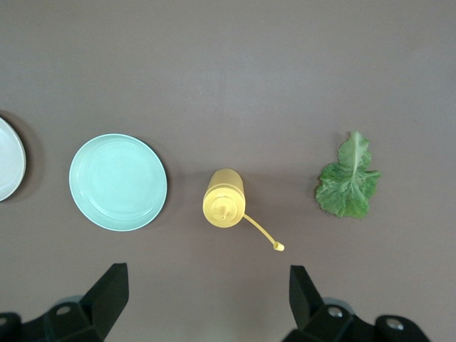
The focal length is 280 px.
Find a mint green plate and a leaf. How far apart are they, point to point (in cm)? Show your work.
Mint green plate: at (117, 176), depth ~ 56.0 cm
Leaf: at (347, 187), depth ~ 53.4 cm
Gap in the image plane ~ 45.7 cm
Depth gap = 56.0 - 53.4 = 2.6 cm
Total distance = sqrt(gap in the image plane**2 + depth gap**2) = sqrt(45.7**2 + 2.6**2) = 45.8 cm
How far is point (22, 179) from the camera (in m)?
0.56
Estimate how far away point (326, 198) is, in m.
0.55
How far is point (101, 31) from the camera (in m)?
0.52
